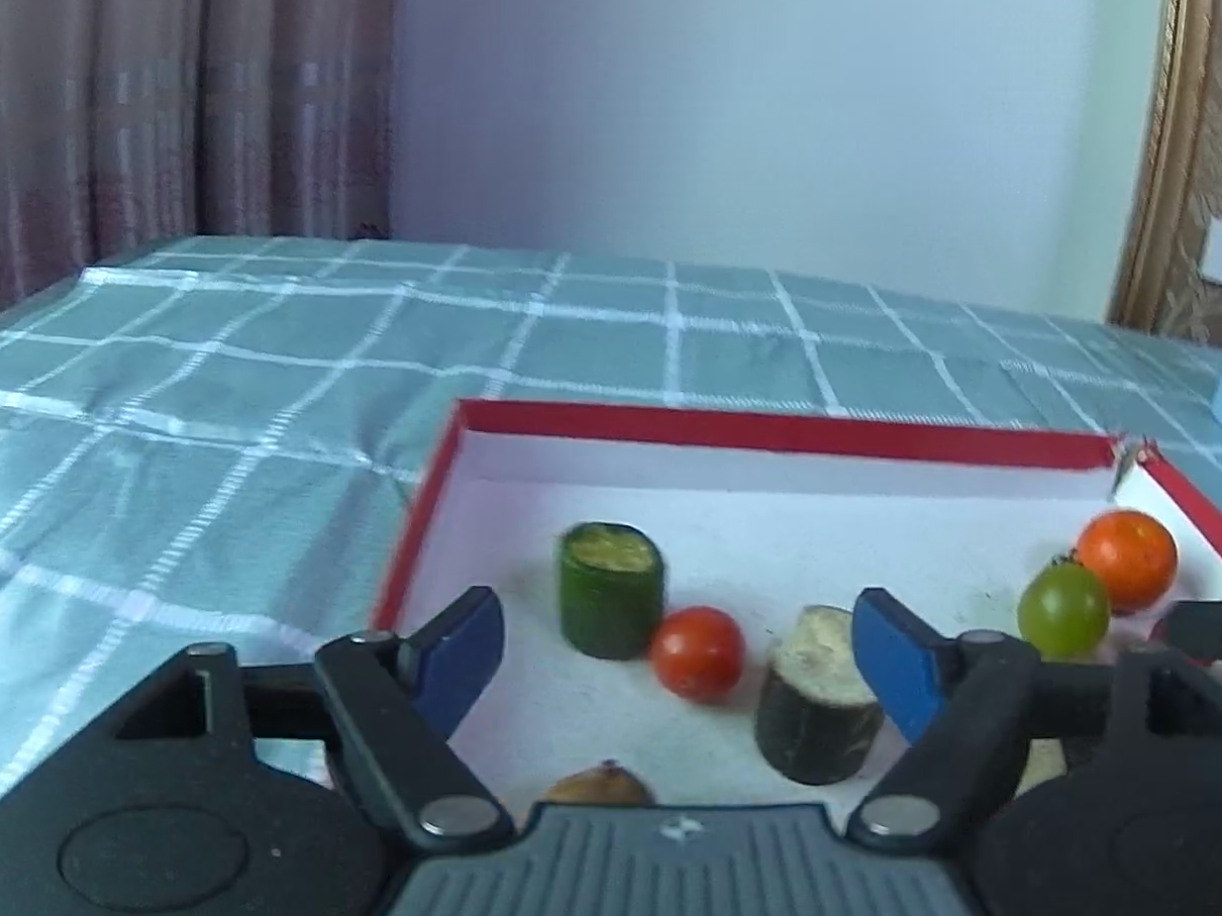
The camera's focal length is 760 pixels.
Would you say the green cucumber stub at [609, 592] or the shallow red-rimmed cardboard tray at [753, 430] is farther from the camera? The shallow red-rimmed cardboard tray
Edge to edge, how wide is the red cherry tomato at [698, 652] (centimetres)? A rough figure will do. About 3 cm
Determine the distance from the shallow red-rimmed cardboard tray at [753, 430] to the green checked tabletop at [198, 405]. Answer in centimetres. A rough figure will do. About 27 cm
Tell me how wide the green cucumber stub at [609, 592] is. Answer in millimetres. About 31 mm
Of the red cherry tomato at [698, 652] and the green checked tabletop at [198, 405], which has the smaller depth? The red cherry tomato
